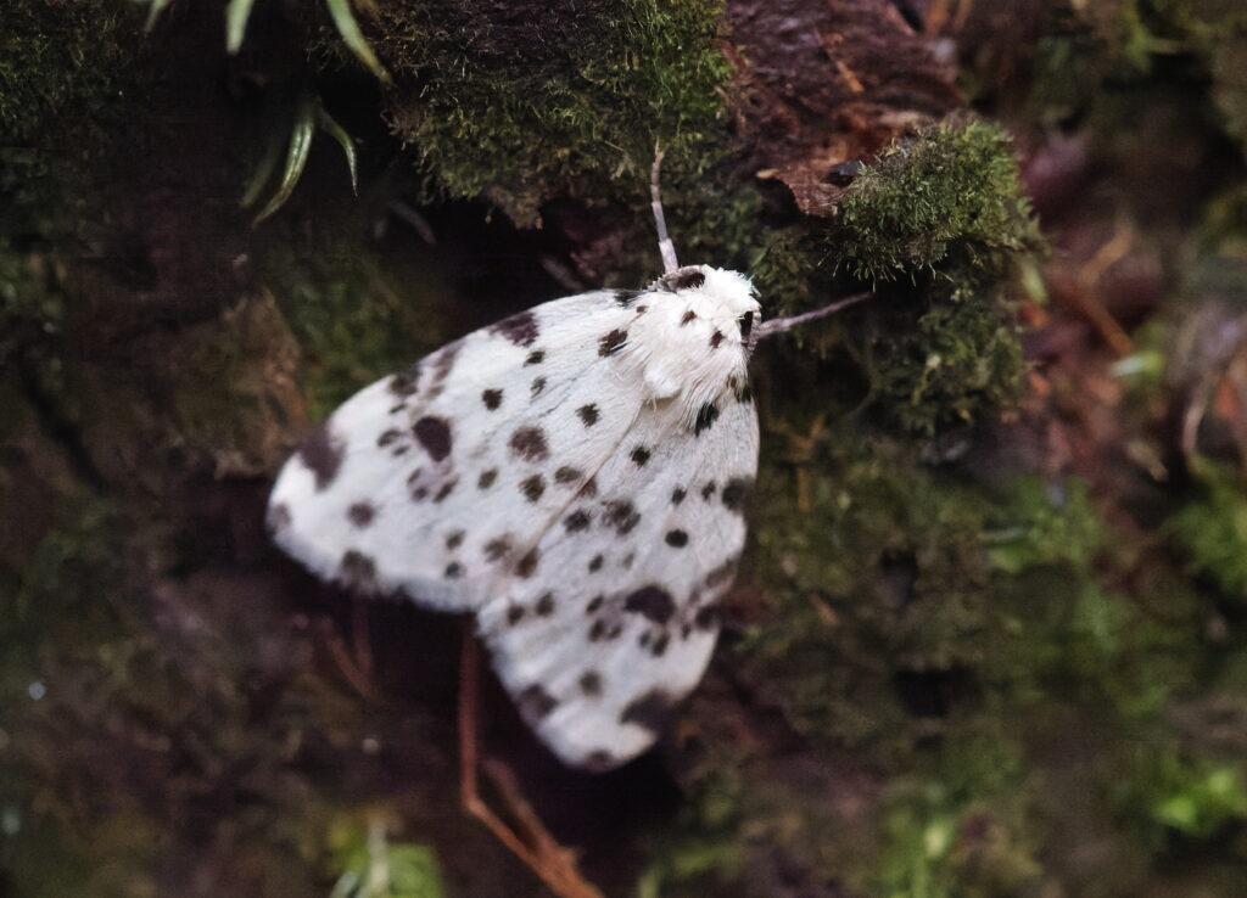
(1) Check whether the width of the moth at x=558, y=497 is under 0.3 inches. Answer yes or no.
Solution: No.
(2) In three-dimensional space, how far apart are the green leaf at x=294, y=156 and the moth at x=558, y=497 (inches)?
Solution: 0.7 inches.
